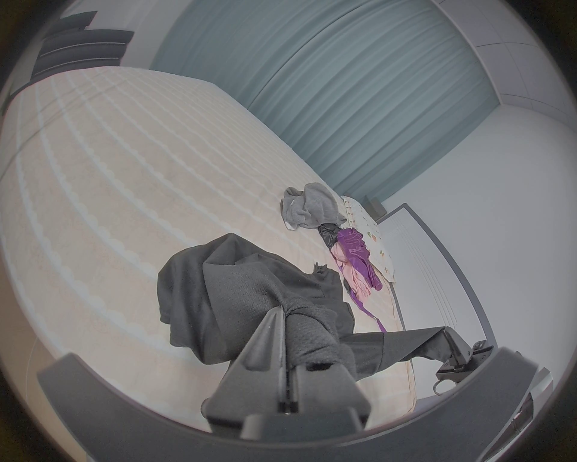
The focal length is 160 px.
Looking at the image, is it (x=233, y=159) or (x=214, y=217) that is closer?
(x=214, y=217)

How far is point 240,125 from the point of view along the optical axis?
68.7 centimetres

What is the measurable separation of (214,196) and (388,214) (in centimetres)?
151.3

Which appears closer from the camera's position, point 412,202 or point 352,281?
point 352,281

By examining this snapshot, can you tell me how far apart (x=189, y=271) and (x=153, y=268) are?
0.06 metres

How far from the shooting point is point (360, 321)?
44.1cm

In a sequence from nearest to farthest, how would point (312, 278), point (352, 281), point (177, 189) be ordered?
point (177, 189) < point (312, 278) < point (352, 281)

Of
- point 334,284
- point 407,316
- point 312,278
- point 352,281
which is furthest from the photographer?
point 407,316

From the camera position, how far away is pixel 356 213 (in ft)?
3.54

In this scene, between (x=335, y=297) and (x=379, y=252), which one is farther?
(x=379, y=252)

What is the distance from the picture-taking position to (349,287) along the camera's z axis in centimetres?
49.7

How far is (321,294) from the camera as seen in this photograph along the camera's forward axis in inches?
13.93

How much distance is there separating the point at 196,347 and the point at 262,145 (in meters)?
0.82

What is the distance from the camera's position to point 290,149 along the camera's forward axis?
114.0cm

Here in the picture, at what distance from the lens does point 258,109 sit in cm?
124.3

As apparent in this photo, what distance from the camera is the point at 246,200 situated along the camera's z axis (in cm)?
38.8

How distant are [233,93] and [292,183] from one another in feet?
4.39

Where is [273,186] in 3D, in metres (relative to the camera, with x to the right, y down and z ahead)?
(-0.049, -0.157, 0.540)

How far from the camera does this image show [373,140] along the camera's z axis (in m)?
1.24

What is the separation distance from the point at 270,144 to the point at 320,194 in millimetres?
533

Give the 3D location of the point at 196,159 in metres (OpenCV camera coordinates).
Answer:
(-0.231, -0.180, 0.336)

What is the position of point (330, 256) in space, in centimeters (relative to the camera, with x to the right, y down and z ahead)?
(15.1, 9.3, 54.2)

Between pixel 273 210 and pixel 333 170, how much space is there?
1.29 metres
